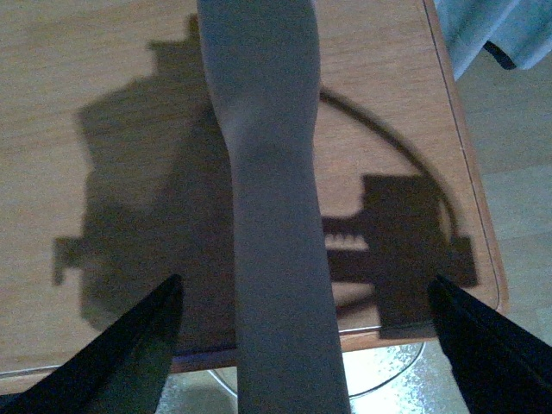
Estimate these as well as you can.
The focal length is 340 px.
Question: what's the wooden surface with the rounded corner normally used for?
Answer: putting things on

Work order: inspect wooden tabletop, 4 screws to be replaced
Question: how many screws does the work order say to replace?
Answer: It says to replace 4 screws.

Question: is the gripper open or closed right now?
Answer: It's open, with the two dark fingers well apart.

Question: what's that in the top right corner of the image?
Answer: It looks like a piece of light blue fabric.

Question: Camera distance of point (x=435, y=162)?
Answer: 15.0 cm

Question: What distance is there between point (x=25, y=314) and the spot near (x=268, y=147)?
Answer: 14.3 cm

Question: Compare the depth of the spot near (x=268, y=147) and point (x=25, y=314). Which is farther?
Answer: point (x=25, y=314)

